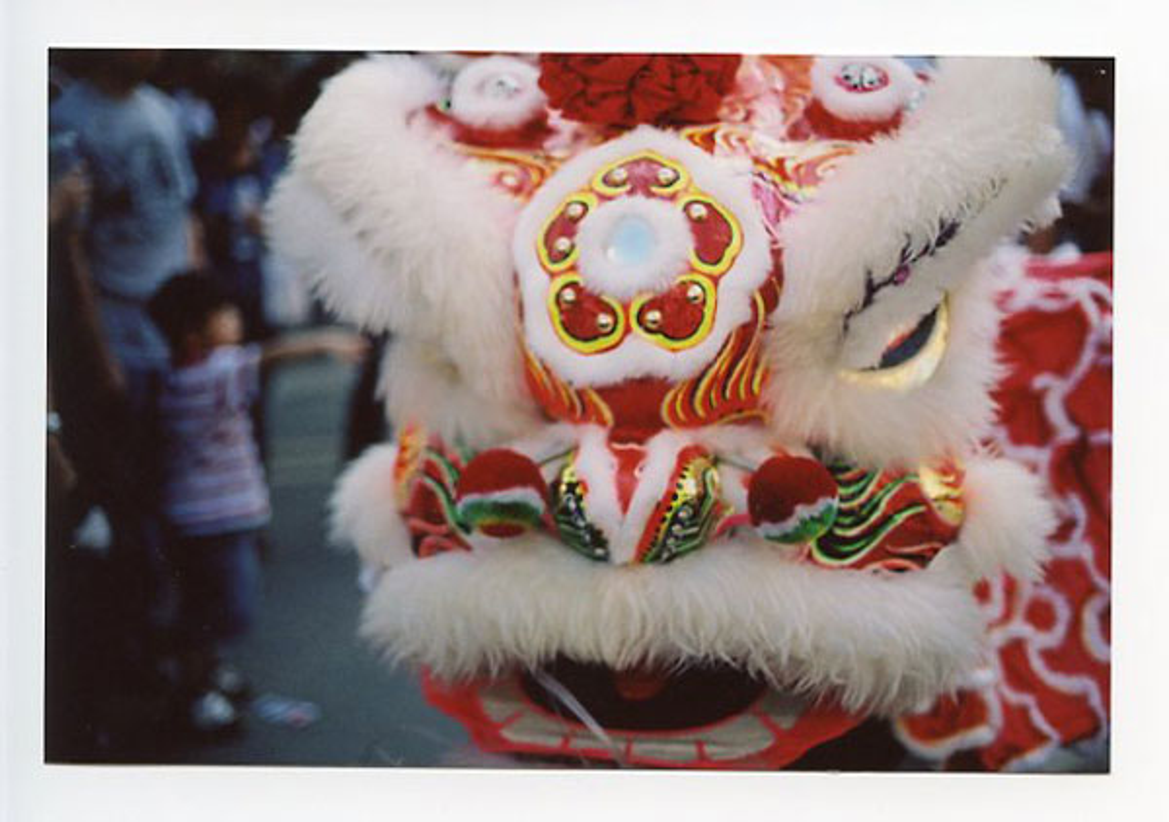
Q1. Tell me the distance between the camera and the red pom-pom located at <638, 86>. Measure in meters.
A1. 2.26 m

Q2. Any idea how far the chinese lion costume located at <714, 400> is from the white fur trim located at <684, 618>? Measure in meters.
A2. 0.20 m

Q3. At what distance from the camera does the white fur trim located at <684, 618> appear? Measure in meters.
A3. 2.22 m

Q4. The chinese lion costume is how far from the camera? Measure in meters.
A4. 2.23 m

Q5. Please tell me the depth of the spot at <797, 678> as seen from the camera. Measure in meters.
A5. 2.28 m

